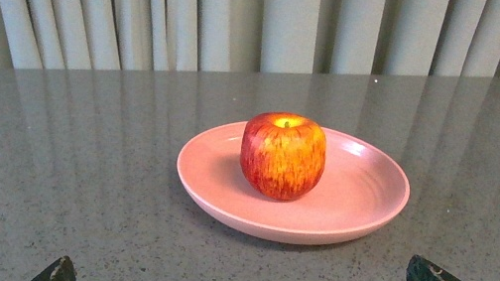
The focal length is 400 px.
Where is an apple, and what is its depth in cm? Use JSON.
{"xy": [283, 148], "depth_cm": 30.0}
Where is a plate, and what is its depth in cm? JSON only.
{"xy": [362, 190], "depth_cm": 34.8}
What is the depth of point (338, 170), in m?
0.380
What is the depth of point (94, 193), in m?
0.354
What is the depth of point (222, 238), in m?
0.298
